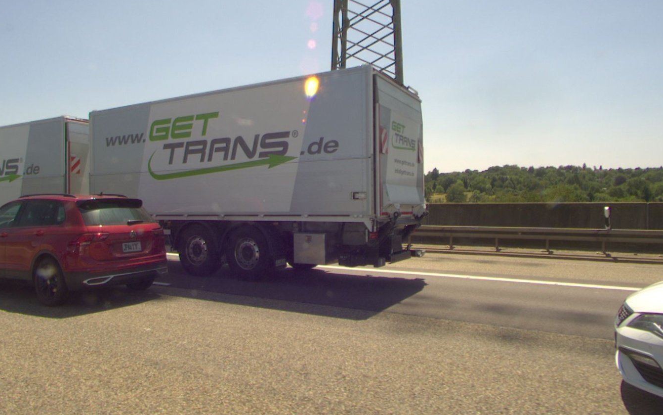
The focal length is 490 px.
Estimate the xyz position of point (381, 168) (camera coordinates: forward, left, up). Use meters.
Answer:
(8.18, -0.81, 0.62)

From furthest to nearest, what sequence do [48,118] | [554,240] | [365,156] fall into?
[554,240] > [48,118] > [365,156]

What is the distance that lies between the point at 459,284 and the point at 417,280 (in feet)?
2.83

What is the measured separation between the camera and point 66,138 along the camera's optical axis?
11.8 m

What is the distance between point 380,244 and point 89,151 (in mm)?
7401

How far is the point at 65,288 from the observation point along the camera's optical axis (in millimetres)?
6702

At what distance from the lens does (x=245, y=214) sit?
916 cm

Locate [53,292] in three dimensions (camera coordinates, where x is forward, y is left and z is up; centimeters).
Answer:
(697, 418, -122)

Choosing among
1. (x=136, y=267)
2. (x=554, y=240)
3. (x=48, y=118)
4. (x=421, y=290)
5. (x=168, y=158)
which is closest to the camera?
(x=136, y=267)

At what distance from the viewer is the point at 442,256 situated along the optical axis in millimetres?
14298

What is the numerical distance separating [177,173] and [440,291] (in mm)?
5705

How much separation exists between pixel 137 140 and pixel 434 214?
9932mm

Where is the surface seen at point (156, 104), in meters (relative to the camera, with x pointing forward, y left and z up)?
(10.22, 3.81, 2.15)

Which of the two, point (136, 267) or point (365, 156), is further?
point (365, 156)

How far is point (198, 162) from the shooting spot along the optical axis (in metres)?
9.86

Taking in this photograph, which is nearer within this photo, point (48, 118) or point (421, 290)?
point (421, 290)

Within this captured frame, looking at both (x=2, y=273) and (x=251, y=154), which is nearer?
(x=2, y=273)

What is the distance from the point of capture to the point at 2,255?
7.40 metres

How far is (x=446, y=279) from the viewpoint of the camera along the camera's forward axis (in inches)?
393

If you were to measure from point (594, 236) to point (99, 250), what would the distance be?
12.3 m

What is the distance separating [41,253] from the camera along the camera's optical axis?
6848mm

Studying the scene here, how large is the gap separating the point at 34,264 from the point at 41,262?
13cm

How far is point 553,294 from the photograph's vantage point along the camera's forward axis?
8.54 m
